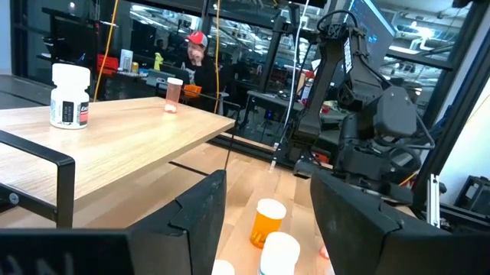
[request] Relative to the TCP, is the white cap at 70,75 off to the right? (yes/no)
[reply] no
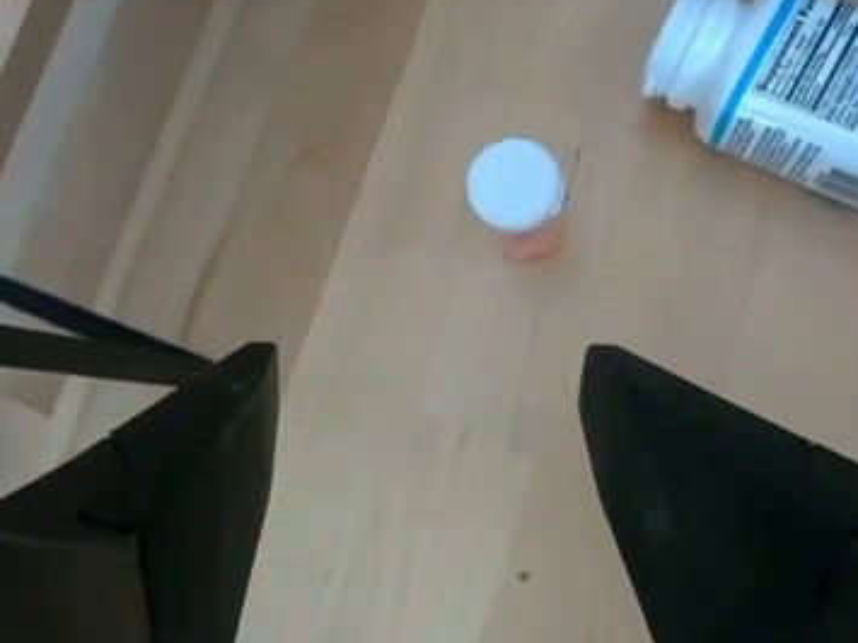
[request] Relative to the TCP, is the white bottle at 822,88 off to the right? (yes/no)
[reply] yes
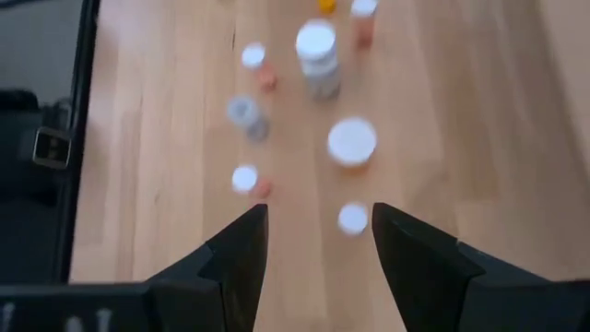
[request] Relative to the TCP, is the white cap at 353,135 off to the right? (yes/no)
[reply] yes
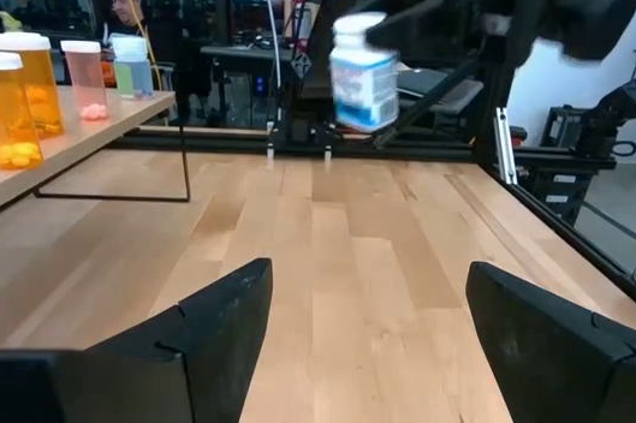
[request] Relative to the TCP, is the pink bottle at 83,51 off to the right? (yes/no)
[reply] no
